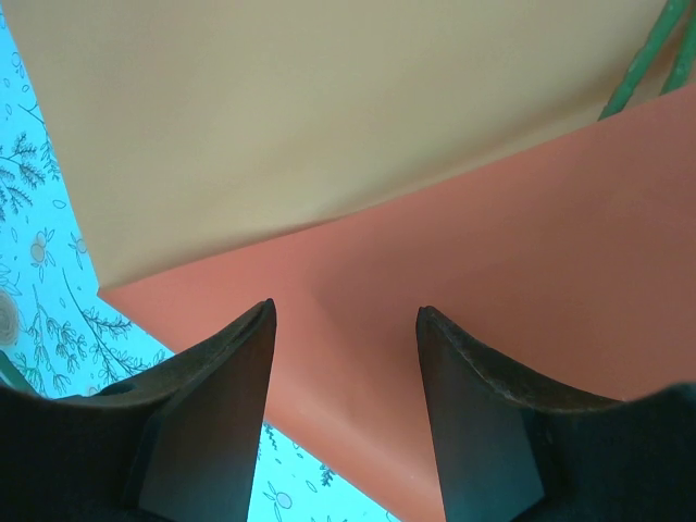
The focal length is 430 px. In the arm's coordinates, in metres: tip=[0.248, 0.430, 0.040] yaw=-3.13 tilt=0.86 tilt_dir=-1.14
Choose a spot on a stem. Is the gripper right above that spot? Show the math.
Stem: at (635, 73)
Spot straight below the gripper: (363, 306)
Gap right in the image ≈ 0.085 m
Gap up in the image ≈ 0.078 m
Image right, in the arm's axes = (cos(yaw), sin(yaw)) = (cos(-3.13), sin(-3.13)) = (-1.000, -0.012)
Image up, in the arm's axes = (-sin(yaw), cos(yaw)) = (0.012, -1.000)
Move = gap right * image right + gap up * image up = 0.085 * (-1.000, -0.012) + 0.078 * (0.012, -1.000) = (-0.084, -0.079) m
Target = tip + move = (0.248, 0.430) + (-0.084, -0.079) = (0.164, 0.351) m
Distance to move = sqrt((-0.084)^2 + (-0.079)^2) = 0.115 m
Lined up (within 0.02 m)? 0.115 >= 0.02, so no
